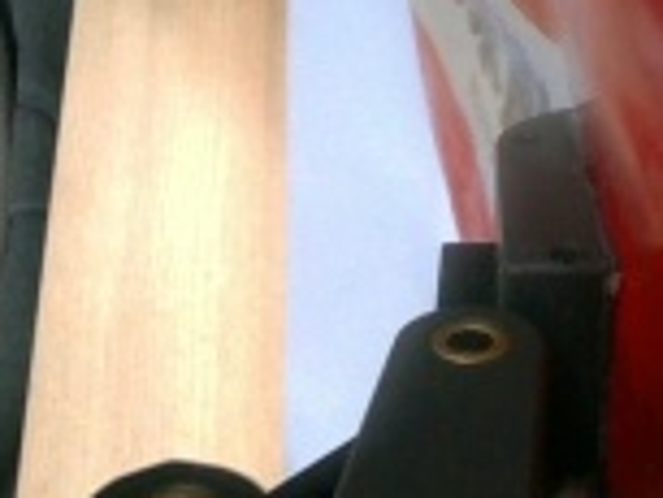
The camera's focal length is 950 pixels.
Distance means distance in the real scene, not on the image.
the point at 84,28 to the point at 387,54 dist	10.7 centimeters
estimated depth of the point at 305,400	26.6 centimeters
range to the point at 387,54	29.5 centimeters
